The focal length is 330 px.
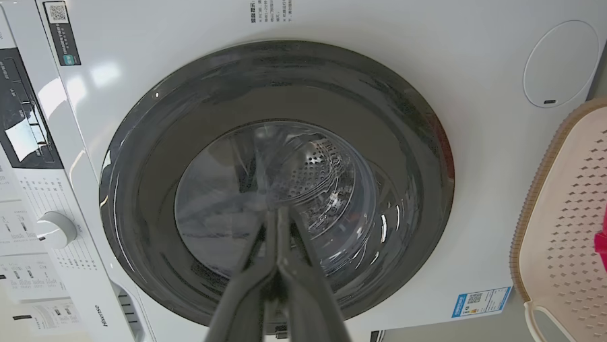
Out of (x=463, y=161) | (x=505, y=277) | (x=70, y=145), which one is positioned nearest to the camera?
(x=70, y=145)

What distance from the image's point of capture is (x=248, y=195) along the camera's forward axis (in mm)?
521

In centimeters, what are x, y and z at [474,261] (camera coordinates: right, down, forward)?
(30.3, 16.1, 61.8)

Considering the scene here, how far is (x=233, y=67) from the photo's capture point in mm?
351

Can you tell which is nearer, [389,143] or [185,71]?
[185,71]

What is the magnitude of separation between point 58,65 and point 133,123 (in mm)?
124

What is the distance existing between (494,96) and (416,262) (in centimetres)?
27.3

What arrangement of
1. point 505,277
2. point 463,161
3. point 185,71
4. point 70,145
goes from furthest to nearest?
1. point 505,277
2. point 463,161
3. point 70,145
4. point 185,71

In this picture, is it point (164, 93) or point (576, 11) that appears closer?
point (164, 93)

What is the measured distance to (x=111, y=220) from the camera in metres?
0.430

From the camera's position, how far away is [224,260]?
1.790 ft

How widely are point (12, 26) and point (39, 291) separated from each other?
681mm

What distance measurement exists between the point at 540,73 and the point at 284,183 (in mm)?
382

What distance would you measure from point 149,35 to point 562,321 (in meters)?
0.624

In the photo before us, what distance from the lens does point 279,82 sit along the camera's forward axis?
0.371 m

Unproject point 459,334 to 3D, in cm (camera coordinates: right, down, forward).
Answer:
(41.8, 44.2, 93.1)

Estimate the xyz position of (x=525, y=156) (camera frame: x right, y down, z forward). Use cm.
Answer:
(33.3, -2.2, 52.1)

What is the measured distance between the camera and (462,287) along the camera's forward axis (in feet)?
2.130

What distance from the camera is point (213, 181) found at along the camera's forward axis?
0.488m

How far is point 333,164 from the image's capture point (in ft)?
1.656

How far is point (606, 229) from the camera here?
46.0 cm

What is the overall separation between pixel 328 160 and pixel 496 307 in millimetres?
494

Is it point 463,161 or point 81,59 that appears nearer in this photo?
point 81,59
